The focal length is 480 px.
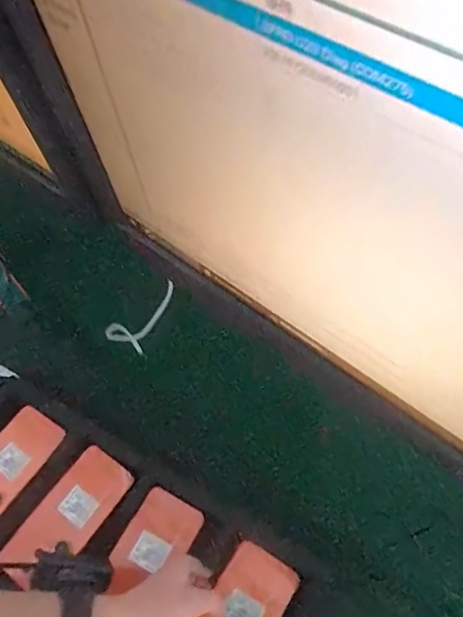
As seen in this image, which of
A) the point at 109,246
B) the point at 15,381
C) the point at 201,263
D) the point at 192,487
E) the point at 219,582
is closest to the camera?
the point at 201,263

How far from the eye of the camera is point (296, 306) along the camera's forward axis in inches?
10.37

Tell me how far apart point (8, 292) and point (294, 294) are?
2.099ft

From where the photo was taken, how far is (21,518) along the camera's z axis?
1.859ft

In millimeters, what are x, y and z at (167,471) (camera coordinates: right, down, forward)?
(-79, 202, 585)

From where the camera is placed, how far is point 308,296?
0.853 feet

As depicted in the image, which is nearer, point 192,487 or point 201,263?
point 201,263

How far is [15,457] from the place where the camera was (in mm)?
604

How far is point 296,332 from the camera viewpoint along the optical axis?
238 mm

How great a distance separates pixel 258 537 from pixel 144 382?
233mm

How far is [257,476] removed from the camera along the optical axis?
1.858 feet

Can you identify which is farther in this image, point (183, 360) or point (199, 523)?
point (183, 360)

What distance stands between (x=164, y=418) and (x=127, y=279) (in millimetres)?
248

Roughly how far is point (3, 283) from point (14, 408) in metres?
0.23

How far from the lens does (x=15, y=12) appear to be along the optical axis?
34.3cm

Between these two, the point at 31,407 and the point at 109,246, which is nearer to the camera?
the point at 31,407

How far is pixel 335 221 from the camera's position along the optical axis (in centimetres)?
23.4

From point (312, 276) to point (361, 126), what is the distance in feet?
0.26

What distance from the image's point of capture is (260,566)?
1.729 feet

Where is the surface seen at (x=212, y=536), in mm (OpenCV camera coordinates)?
(-22, 264, 544)

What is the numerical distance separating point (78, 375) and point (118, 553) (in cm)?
22.9

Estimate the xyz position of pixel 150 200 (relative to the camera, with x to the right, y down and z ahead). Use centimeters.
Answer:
(-3.8, -5.0, 22.9)

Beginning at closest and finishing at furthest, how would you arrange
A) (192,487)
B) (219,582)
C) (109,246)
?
(219,582) → (192,487) → (109,246)
